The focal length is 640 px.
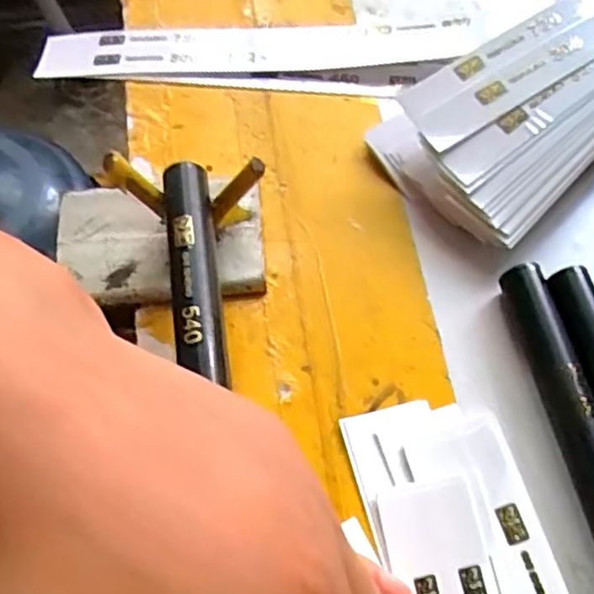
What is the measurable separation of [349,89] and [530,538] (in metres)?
0.215

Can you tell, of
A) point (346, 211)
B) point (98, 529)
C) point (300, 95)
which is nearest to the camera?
point (98, 529)

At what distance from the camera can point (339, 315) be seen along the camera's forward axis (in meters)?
0.246

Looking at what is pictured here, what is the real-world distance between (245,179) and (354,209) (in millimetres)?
56

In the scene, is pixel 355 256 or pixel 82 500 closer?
pixel 82 500

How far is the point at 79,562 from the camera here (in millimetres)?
110

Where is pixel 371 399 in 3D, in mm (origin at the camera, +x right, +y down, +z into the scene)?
(27, 38, 229)

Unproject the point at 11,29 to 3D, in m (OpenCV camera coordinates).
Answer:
(-0.509, -0.475, 1.257)

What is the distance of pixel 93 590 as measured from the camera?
0.359 ft

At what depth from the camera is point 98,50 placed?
1.089 ft

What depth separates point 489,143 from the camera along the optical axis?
0.252 m

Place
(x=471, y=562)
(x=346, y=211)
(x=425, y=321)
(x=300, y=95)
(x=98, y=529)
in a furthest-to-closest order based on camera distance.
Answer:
(x=300, y=95) → (x=346, y=211) → (x=425, y=321) → (x=471, y=562) → (x=98, y=529)

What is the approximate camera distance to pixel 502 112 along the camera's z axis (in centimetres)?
25.6

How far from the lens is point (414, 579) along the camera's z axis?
193 mm

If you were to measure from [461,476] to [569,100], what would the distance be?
0.158m

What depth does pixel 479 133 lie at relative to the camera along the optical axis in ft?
0.831

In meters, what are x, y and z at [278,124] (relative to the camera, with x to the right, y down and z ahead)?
(-0.008, -0.076, 0.298)

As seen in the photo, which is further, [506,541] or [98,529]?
[506,541]

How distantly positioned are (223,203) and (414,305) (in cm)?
8.2

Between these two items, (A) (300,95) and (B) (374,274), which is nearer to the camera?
(B) (374,274)

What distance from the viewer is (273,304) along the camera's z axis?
0.826 feet

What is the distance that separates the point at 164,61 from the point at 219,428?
23.5 cm

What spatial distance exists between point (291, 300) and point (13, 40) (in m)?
1.223
